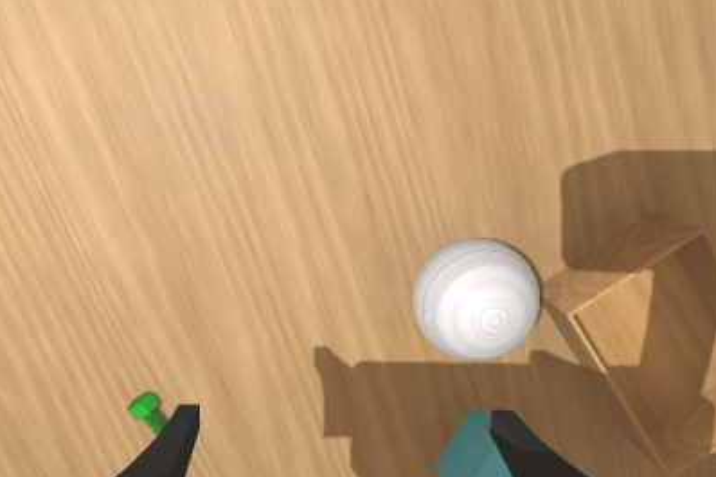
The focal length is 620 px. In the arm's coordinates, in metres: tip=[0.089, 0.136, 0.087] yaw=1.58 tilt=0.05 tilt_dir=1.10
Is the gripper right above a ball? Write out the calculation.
Ball: at (475, 299)
Where the gripper would land: (310, 257)
Offset right in the image: about 0.074 m
Offset up in the image: about -0.004 m
Image right, in the arm's axes = (cos(yaw), sin(yaw)) = (cos(1.58), sin(1.58)) = (-0.009, 1.000)
Image up, in the arm's axes = (-sin(yaw), cos(yaw)) = (-1.000, -0.009)
Move = offset right * image right + offset up * image up = 0.074 * (-0.009, 1.000) + (-0.004) * (-1.000, -0.009) = (0.003, 0.074) m
Target = tip + move = (0.089, 0.136) + (0.003, 0.074) = (0.092, 0.210) m
Length of the move = sqrt(0.003^2 + 0.074^2) = 0.074 m
Lined up (within 0.02 m)? 0.074 >= 0.02, so no
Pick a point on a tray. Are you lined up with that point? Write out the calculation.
Tray: at (668, 341)
Where the gripper would land: (310, 257)
Offset right in the image: about 0.211 m
Offset up in the image: about -0.050 m
Image right, in the arm's axes = (cos(yaw), sin(yaw)) = (cos(1.58), sin(1.58)) = (-0.009, 1.000)
Image up, in the arm's axes = (-sin(yaw), cos(yaw)) = (-1.000, -0.009)
Move = offset right * image right + offset up * image up = 0.211 * (-0.009, 1.000) + (-0.050) * (-1.000, -0.009) = (0.048, 0.211) m
Target = tip + move = (0.089, 0.136) + (0.048, 0.211) = (0.137, 0.347) m
Length of the move = sqrt(0.048^2 + 0.211^2) = 0.216 m
Lined up (within 0.02 m)? 0.216 >= 0.02, so no
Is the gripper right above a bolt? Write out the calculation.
Bolt: at (146, 411)
Where the gripper would land: (310, 257)
Offset right in the image: about -0.093 m
Offset up in the image: about -0.086 m
Image right, in the arm's axes = (cos(yaw), sin(yaw)) = (cos(1.58), sin(1.58)) = (-0.009, 1.000)
Image up, in the arm's axes = (-sin(yaw), cos(yaw)) = (-1.000, -0.009)
Move = offset right * image right + offset up * image up = -0.093 * (-0.009, 1.000) + (-0.086) * (-1.000, -0.009) = (0.087, -0.092) m
Target = tip + move = (0.089, 0.136) + (0.087, -0.092) = (0.176, 0.044) m
Length of the move = sqrt(0.087^2 + (-0.092)^2) = 0.127 m
Lined up (within 0.02 m)? 0.127 >= 0.02, so no
